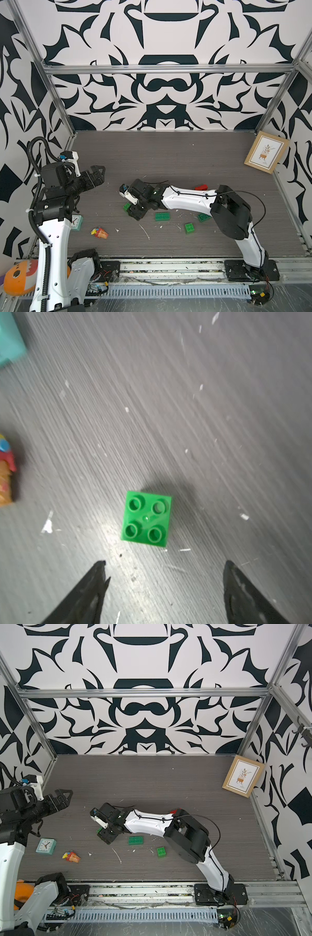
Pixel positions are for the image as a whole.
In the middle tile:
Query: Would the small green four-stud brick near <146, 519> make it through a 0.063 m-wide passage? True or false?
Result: true
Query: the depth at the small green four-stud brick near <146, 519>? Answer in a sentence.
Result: The small green four-stud brick near <146, 519> has a depth from the camera of 11.7 cm.
